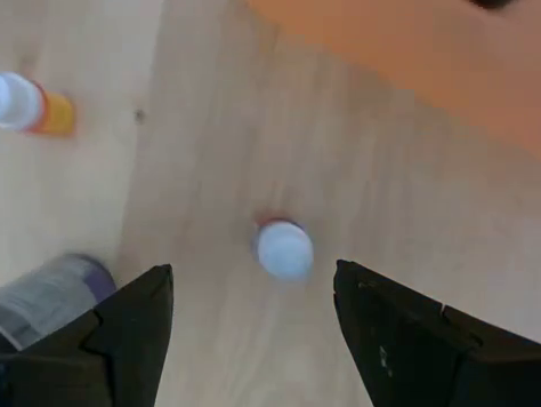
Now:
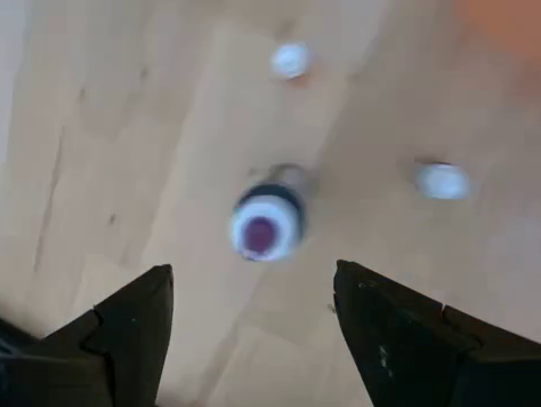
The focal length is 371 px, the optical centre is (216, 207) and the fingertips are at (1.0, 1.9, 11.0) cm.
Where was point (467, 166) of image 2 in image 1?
[314, 228]
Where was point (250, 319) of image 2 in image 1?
out of view
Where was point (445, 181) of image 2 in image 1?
[292, 247]
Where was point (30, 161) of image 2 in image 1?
out of view
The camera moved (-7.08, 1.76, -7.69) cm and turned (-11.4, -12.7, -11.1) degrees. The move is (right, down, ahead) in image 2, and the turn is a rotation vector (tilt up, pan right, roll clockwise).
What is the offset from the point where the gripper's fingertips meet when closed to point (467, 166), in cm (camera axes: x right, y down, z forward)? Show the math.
Same point in image 1: (314, 228)
Lens distortion: too large to triangulate
Depth by eye ≈ 22.0 cm
Right of the camera ≈ 15.1 cm
Down from the camera ≈ -2.4 cm
Offset = (right, down, depth) - fingertips = (15.1, -2.4, 22.0) - (1.0, 1.9, 11.0) = (14.1, -4.3, 11.0) cm
Would closing now pinch that exact spot? no
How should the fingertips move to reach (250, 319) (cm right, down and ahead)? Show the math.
Same point in image 1: out of view, so can't triangulate
Depth by eye ≈ 29.0 cm
Right of the camera = (x - centre x) · depth / focal length = (250 - 216) · 29.0 / 371 = 2.7 cm
Down from the camera = (y - centre y) · depth / focal length = (319 - 207) · 29.0 / 371 = 8.8 cm
Offset = (right, down, depth) - fingertips = (2.7, 8.8, 29.0) - (1.0, 1.9, 11.0) = (1.7, 6.9, 18.0) cm
Would closing now pinch that exact spot? no
